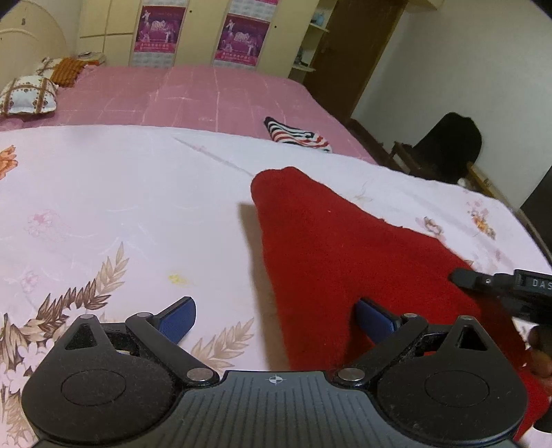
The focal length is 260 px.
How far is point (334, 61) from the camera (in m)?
2.431
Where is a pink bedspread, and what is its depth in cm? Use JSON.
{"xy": [173, 97], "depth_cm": 89.5}
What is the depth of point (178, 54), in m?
1.679
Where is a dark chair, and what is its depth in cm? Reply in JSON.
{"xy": [449, 148], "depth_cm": 177.5}
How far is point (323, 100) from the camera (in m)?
2.841
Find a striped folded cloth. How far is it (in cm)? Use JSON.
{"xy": [297, 134], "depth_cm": 94.2}
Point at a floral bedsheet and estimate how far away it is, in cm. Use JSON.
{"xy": [121, 193], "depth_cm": 20.6}
